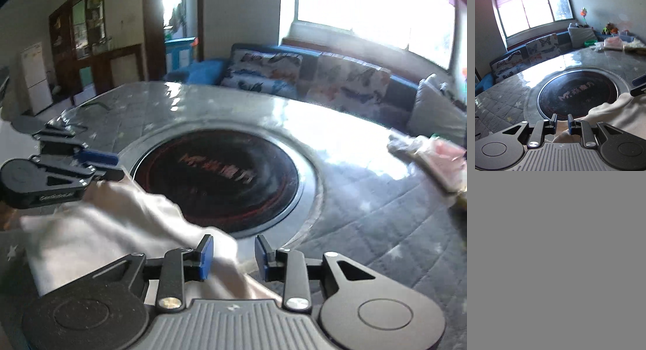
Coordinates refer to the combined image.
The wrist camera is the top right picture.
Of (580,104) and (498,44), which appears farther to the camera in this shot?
(498,44)

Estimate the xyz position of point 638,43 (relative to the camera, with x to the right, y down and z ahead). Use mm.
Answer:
(509, -294, 451)

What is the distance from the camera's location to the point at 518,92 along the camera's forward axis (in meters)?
0.344

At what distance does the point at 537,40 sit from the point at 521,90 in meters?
1.543

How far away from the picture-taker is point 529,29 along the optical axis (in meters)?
2.199

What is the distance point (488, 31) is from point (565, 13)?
2.179 metres

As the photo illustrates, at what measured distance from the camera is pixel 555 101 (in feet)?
0.854

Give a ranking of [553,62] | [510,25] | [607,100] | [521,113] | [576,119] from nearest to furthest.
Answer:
[576,119] < [607,100] < [521,113] < [553,62] < [510,25]

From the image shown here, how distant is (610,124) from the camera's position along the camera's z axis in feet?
0.483

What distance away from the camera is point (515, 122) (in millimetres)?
223

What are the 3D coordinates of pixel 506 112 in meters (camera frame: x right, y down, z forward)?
(-0.170, 0.081, 0.264)

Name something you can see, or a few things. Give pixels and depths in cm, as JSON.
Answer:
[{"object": "round black cooktop", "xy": [575, 94], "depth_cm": 26.6}, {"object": "cream-white garment", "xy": [627, 118], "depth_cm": 14.2}, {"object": "table", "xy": [502, 94], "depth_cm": 36.1}]

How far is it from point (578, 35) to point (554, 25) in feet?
3.154

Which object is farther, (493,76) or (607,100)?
(493,76)

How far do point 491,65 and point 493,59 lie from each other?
0.462ft

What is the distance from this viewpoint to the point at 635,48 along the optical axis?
40.9 cm

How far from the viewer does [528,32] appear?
212.9 centimetres

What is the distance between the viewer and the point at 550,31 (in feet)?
7.559
